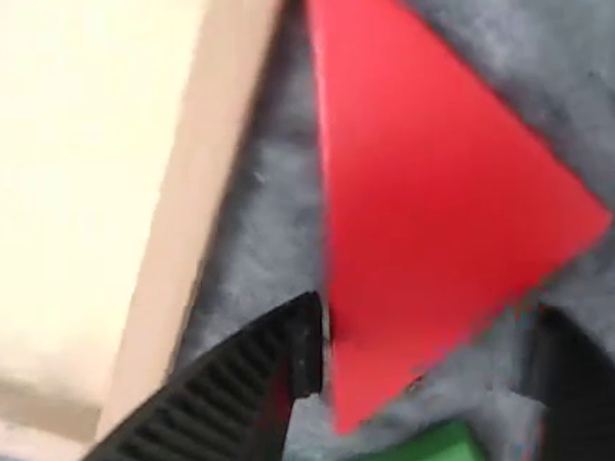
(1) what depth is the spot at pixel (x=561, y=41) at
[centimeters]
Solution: 10 cm.
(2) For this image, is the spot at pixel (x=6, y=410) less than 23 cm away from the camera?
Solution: Yep.
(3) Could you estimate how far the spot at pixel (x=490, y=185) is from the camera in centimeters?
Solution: 11 cm.
